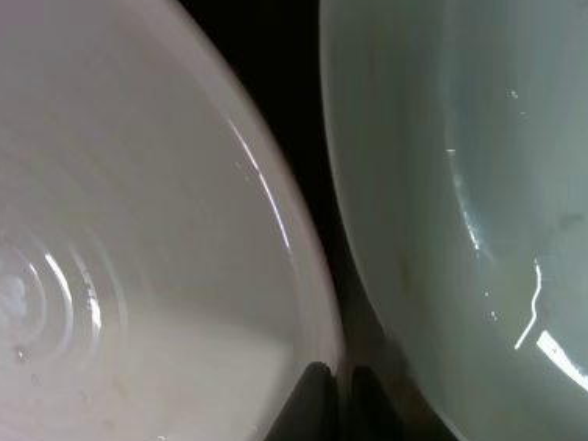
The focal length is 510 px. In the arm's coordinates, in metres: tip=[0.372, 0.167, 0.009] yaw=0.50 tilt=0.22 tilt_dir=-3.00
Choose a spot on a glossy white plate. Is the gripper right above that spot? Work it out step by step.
Glossy white plate: pixel (95, 268)
Where the gripper would land: (349, 353)
Error right in the image ≈ -0.059 m
Error up in the image ≈ 0.013 m
Image right, in the arm's axes = (cos(yaw), sin(yaw)) = (cos(0.50), sin(0.50)) = (0.878, 0.479)
Image up, in the arm's axes = (-sin(yaw), cos(yaw)) = (-0.479, 0.878)
Move = error right × image right + error up × image up = -0.059 × (0.878, 0.479) + 0.013 × (-0.479, 0.878) = (-0.058, -0.017) m
Goal = tip + move = (0.372, 0.167) + (-0.058, -0.017) = (0.314, 0.150) m
Distance to move = √((-0.058)² + (-0.017)²) = 0.060 m
Lined up (within 0.02 m)? 0.060 ≥ 0.02, so no
